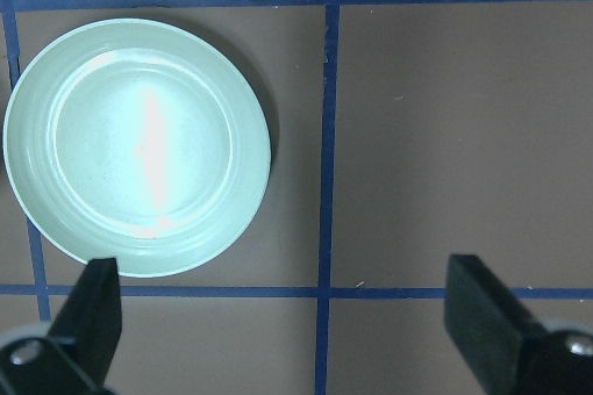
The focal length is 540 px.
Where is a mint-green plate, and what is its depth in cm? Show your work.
Position in the image: (136, 141)
Edge pixels: (8, 106), (264, 187)
Apparent size = √((264 - 8)² + (187 - 106)²) = 269 px
Actual size ≈ 19.7 cm
Distance = focal length · actual size / apparent size = 540 · 19.7 / 269 = 39.5 cm
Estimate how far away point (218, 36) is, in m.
0.401
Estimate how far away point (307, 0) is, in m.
0.392
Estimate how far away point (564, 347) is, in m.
0.099
